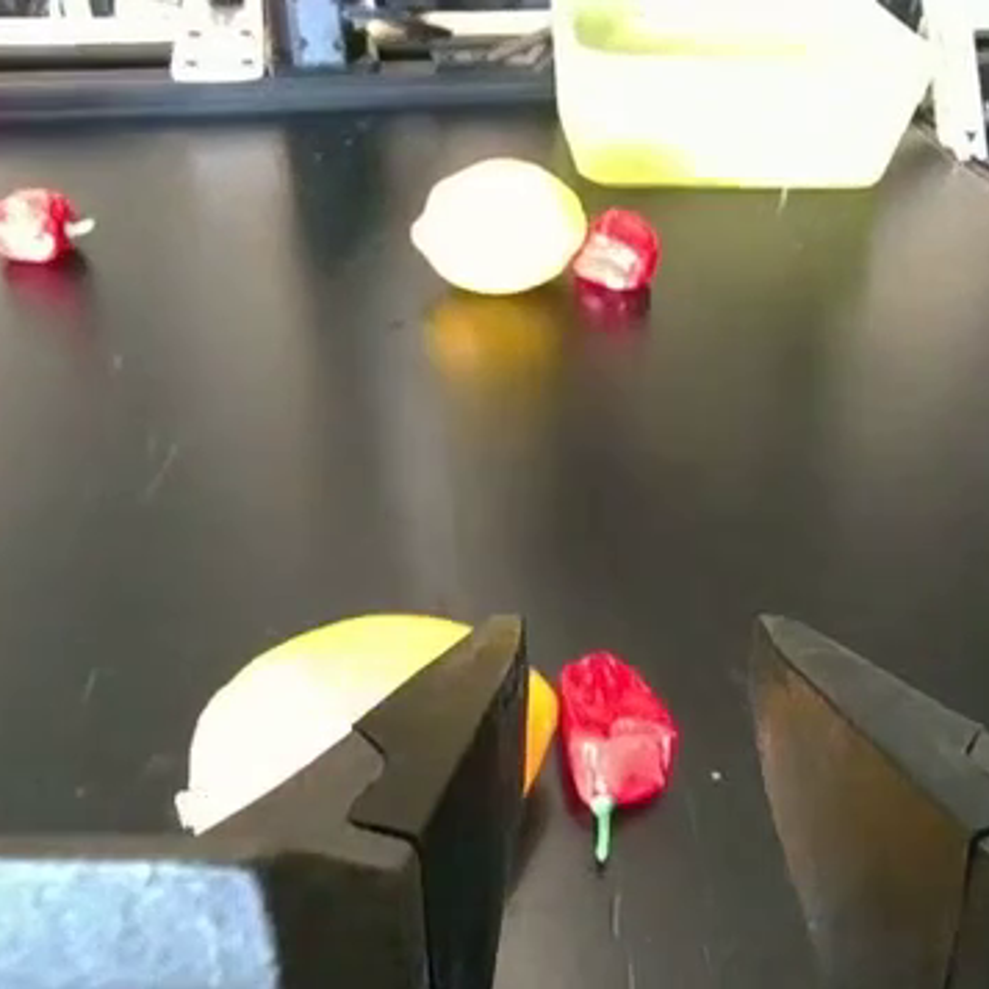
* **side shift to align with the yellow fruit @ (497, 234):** Left 40 millimetres.
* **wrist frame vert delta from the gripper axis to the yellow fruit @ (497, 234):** Up 35 millimetres.
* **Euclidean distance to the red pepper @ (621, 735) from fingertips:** 107 millimetres.
